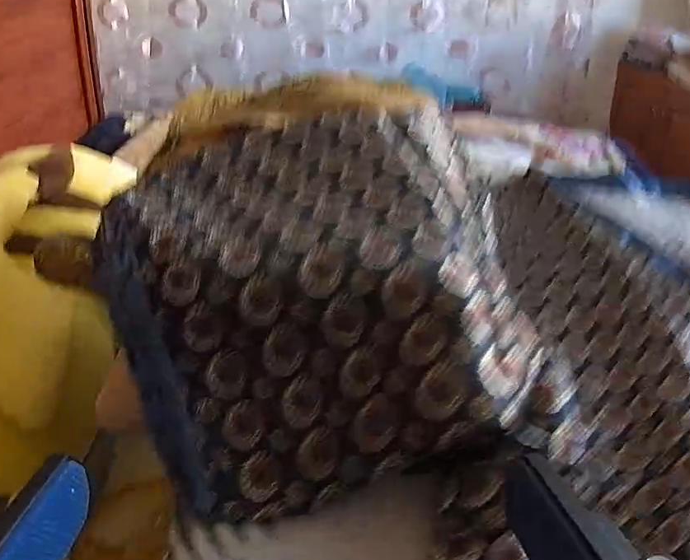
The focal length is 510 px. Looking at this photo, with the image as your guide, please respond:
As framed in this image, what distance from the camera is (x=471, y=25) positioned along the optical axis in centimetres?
184.3

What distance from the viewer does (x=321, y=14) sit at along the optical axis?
5.848 ft

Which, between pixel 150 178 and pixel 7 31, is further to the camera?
pixel 7 31

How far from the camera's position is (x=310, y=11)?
1.774 meters

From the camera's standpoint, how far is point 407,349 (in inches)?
6.64

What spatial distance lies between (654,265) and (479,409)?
0.232 meters

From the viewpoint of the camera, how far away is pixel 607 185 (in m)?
0.423

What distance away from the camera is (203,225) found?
0.194m

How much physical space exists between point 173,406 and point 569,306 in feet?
0.675

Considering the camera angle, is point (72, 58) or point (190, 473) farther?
point (72, 58)

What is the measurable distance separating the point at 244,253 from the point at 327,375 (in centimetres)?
5.4

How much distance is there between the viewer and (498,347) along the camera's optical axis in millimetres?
174

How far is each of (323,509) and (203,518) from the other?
4.2 cm

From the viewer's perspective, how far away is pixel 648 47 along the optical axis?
5.769 feet

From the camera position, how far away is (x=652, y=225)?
1.212 ft

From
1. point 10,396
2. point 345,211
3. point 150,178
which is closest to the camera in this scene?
point 345,211

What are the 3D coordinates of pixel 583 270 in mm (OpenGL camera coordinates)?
(145, 8, -286)

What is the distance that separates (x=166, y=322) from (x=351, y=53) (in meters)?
1.938

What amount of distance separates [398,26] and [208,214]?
75.98 inches

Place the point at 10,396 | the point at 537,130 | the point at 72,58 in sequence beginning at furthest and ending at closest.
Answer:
1. the point at 537,130
2. the point at 72,58
3. the point at 10,396

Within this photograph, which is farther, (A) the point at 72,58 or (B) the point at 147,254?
(A) the point at 72,58

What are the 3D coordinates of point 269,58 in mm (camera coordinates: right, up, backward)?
(-275, 874, -1856)

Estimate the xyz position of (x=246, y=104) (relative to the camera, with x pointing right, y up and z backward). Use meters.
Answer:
(-0.069, 0.129, -0.352)
